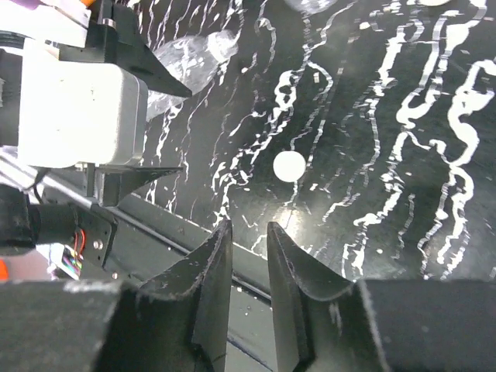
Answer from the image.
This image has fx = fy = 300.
Right or left — which way should the gripper go to back away from the white cap at <221, 43>? Answer in JSON. Answer: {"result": "right"}
Does the gripper lie to the left of the bottle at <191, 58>? Answer in JSON. Answer: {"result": false}
do the fingertips overshoot the white cap at <221, 43> when the gripper goes 20 cm forward? Answer in JSON. Answer: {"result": false}
